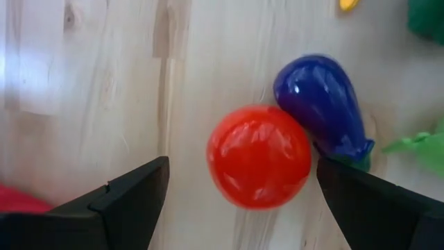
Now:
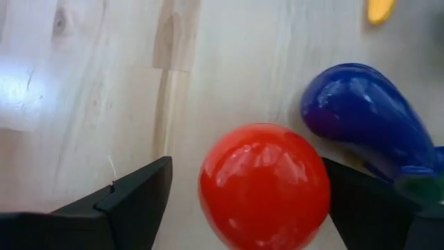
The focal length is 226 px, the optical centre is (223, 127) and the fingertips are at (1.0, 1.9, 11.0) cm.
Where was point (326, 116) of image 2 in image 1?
[293, 98]
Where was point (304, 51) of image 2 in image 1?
[283, 38]
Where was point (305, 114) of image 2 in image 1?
[277, 97]
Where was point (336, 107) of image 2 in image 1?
[301, 92]
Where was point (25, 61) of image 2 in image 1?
[44, 54]
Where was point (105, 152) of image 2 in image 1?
[118, 131]
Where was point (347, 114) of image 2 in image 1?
[308, 98]
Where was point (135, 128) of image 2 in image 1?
[142, 109]
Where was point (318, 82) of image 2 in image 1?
[288, 68]
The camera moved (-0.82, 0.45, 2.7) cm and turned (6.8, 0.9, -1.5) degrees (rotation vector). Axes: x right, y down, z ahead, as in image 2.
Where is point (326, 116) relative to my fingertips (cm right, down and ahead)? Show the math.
Match in image 1: (293, 98)
Lens distortion: small
Corrected for the turn = (293, 98) rotated by (-6.8, -0.9, 1.5) degrees = (289, 127)
Parallax in x = 289 - 326 = -37 px
Pixels from centre = 289 - 223 = 66 px
Depth = (focal length * move right - pixels from centre * move ahead) / parallax = (226 * (-0.82) - 66 * 2.7) / (-37) = (-185.32 - 178.2) / (-37) = -363.52 / (-37) = 9.8 cm
Right of the camera = (x - centre x) * depth / focal length = (326 - 223) * 9.8 / 226 = 4.5 cm
Down from the camera = (y - centre y) * depth / focal length = (116 - 127) * 9.8 / 226 = -0.5 cm
Offset = (right, down, depth) - fingertips = (4.5, -0.5, 9.8) - (1.0, 1.9, 11.0) = (3.5, -2.4, -1.2) cm
Would the fingertips close on that exact spot? no
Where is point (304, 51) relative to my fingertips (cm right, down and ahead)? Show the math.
Match in image 1: (283, 38)
Lens distortion: small
Corrected for the turn = (283, 38) rotated by (-6.8, -0.9, 1.5) degrees = (279, 69)
Parallax in x = 279 - 304 = -25 px
Pixels from centre = 279 - 223 = 56 px
Depth = (focal length * move right - pixels from centre * move ahead) / parallax = (226 * (-0.82) - 56 * 2.7) / (-25) = (-185.32 - 151.2) / (-25) = -336.52 / (-25) = 13.5 cm
Right of the camera = (x - centre x) * depth / focal length = (304 - 223) * 13.5 / 226 = 4.8 cm
Down from the camera = (y - centre y) * depth / focal length = (51 - 127) * 13.5 / 226 = -4.5 cm
Offset = (right, down, depth) - fingertips = (4.8, -4.5, 13.5) - (1.0, 1.9, 11.0) = (3.8, -6.4, 2.5) cm
Would the fingertips close on that exact spot? no
